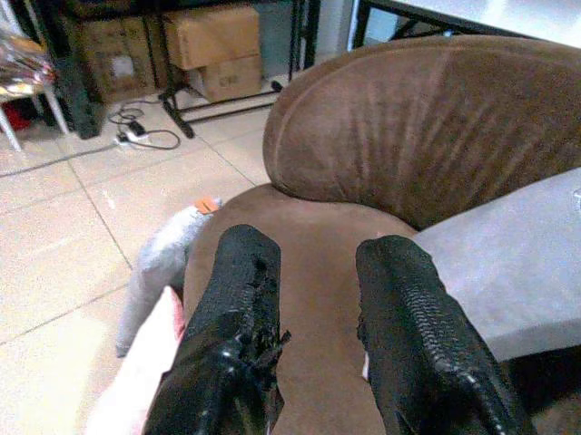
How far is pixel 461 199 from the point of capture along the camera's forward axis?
0.658m

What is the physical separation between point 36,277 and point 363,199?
3.248 feet

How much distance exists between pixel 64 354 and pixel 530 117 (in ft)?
3.726

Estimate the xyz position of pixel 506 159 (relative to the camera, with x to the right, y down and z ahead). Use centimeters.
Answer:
(35.0, -8.9, 60.1)

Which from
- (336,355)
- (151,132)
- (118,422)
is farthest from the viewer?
(151,132)

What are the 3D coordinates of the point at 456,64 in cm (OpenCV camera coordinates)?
(29.8, -27.1, 66.6)

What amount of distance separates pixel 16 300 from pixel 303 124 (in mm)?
955

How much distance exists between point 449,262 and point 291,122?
1.404 ft

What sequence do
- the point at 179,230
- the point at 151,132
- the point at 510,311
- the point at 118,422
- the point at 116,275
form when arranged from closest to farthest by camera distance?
the point at 510,311
the point at 118,422
the point at 179,230
the point at 116,275
the point at 151,132

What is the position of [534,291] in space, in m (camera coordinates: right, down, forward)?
(0.243, 0.077, 0.368)

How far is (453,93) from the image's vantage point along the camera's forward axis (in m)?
0.662

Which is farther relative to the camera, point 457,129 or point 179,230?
point 179,230

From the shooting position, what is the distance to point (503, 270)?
0.393m

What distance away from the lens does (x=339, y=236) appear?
708 mm

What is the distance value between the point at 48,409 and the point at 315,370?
0.711 metres

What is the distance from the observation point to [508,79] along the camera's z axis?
614 mm

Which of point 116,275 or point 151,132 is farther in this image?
point 151,132

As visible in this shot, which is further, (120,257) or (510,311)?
(120,257)

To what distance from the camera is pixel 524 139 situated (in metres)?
0.586

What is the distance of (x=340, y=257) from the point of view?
26.04 inches

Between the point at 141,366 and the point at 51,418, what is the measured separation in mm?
384

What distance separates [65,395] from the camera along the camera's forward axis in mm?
859

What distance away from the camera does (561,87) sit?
1.862ft
